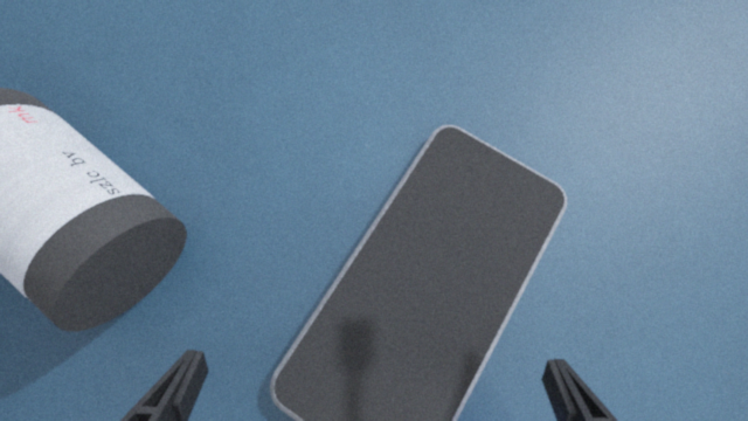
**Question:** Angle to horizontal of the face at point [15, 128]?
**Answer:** 36 degrees

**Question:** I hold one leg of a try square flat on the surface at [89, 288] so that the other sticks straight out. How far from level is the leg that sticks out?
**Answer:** 0 degrees

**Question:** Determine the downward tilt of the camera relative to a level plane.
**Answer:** 73 degrees

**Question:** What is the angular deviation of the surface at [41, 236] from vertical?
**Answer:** 83 degrees

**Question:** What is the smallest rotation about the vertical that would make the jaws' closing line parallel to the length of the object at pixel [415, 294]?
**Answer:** 59 degrees

